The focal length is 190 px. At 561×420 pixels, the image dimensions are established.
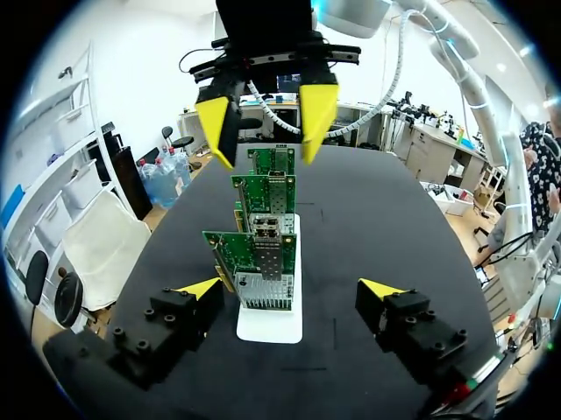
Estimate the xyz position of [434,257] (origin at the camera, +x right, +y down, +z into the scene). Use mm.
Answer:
(278, 84, 266)

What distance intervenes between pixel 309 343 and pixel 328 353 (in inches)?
1.05

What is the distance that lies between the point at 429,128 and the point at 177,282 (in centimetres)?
269.0

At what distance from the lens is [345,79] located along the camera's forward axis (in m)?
2.17

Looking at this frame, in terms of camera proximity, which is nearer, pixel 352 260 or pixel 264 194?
pixel 264 194

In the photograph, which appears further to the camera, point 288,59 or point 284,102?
point 284,102

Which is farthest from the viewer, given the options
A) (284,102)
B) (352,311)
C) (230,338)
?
(284,102)

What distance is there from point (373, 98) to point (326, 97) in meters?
3.09

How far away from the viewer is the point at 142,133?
4.961 feet

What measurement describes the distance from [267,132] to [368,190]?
8.762 feet

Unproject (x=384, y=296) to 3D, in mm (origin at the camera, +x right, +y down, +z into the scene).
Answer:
(49, 43, 80)

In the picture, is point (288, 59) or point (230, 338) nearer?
point (288, 59)

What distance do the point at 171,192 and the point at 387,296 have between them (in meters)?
1.92

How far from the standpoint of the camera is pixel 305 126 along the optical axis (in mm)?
88

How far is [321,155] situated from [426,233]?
409mm

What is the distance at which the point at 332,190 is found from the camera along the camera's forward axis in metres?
0.43

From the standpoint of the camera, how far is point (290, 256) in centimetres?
13.0

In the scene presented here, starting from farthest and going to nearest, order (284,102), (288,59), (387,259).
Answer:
(284,102), (387,259), (288,59)

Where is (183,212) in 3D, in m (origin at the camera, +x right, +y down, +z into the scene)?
(-0.234, -0.004, 0.362)

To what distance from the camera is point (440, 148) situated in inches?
52.63

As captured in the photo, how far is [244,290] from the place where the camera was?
153 millimetres

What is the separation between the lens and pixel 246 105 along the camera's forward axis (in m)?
2.02

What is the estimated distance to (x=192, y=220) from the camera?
0.34 meters
